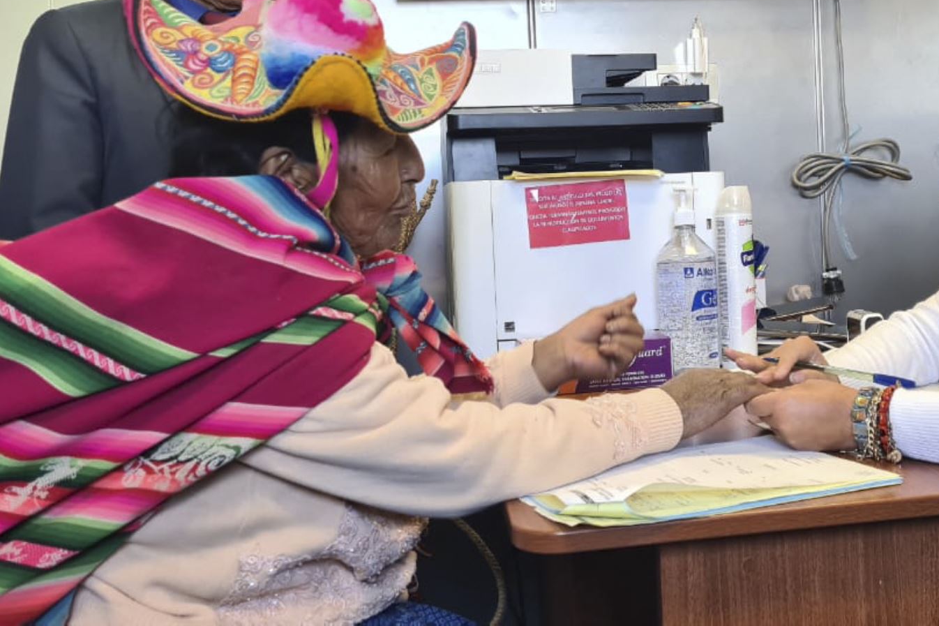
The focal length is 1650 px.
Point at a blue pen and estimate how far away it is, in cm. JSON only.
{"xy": [849, 373], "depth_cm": 159.1}
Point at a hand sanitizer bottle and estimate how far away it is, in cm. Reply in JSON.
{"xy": [687, 292], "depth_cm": 188.0}
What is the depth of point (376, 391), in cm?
131.2
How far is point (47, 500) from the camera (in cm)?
124.7
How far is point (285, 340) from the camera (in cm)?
128.9
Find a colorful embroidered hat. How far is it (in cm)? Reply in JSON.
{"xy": [296, 56], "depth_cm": 133.2}
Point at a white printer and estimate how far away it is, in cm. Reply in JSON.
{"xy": [573, 197], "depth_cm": 193.5}
